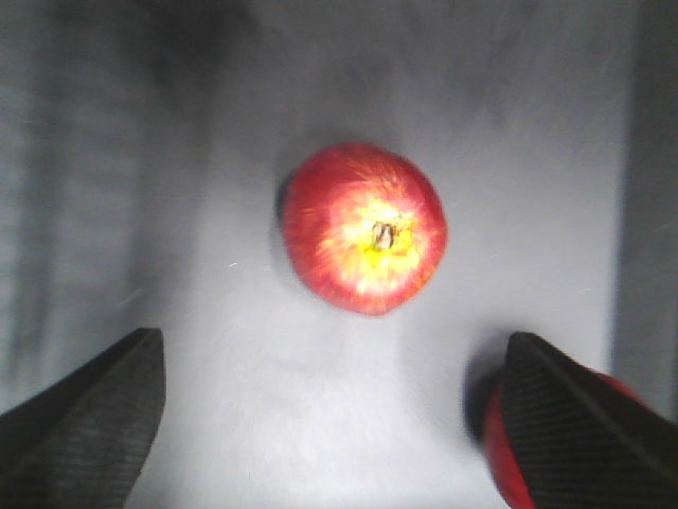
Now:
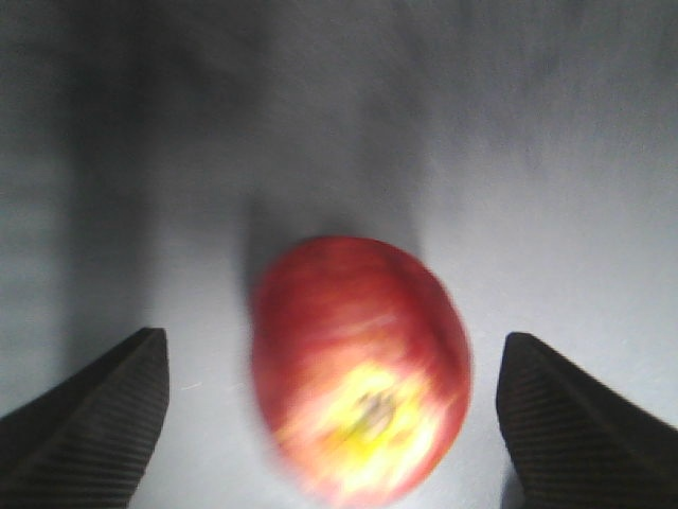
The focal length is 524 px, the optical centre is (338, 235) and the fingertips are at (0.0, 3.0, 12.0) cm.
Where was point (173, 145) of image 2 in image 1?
[233, 79]
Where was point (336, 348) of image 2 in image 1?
[356, 192]
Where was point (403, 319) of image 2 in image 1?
[401, 178]
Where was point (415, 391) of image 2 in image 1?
[410, 223]
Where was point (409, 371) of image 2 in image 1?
[406, 210]
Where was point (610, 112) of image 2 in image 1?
[555, 82]
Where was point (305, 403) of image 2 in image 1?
[334, 227]
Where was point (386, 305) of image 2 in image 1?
[390, 170]
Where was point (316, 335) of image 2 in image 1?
[342, 184]
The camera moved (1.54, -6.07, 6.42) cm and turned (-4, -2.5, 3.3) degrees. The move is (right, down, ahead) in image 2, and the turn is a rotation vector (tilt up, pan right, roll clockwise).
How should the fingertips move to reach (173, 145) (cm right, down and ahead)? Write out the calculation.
Same point in image 1: (233, 79)
Lens distortion: small
Without the rotation = (233, 79) rotated by (4, 2.5, -3.3) degrees = (244, 46)
Parallax in y = 46 - 145 = -99 px
Pixels from centre = 46 - 235 = -189 px
Depth = (focal length · move down - pixels from centre · move ahead) / parallax = (524 · (-6.07) - (-189) · 6.42) / (-99) = (-3180.68 - (-1213.38)) / (-99) = -1967.3 / (-99) = 19.9 cm
Right of the camera = (x - centre x) · depth / focal length = (173 - 338) · 19.9 / 524 = -6.3 cm
Down from the camera = (y - centre y) · depth / focal length = (145 - 235) · 19.9 / 524 = -3.4 cm
From the fingertips = (right, down, depth) - fingertips = (-6.3, -3.4, 19.9) - (0.0, 3.0, 12.0) = (-6.3, -6.4, 7.9) cm
Between the fingers? no
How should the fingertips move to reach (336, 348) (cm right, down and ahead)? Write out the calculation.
Same point in image 1: (356, 192)
Lens distortion: small
Without the rotation = (356, 192) rotated by (4, 2.5, -3.3) degrees = (376, 153)
Parallax in y = 153 - 348 = -195 px
Pixels from centre = 153 - 235 = -82 px
Depth = (focal length · move down - pixels from centre · move ahead) / parallax = (524 · (-6.07) - (-82) · 6.42) / (-195) = (-3180.68 - (-526.44)) / (-195) = -2654.24 / (-195) = 13.6 cm
Right of the camera = (x - centre x) · depth / focal length = (336 - 338) · 13.6 / 524 = -0.1 cm
Down from the camera = (y - centre y) · depth / focal length = (348 - 235) · 13.6 / 524 = 2.9 cm
From the fingertips = (right, down, depth) - fingertips = (-0.1, 2.9, 13.6) - (0.0, 3.0, 12.0) = (-0.1, -0.1, 1.6) cm
Between the fingers? maybe
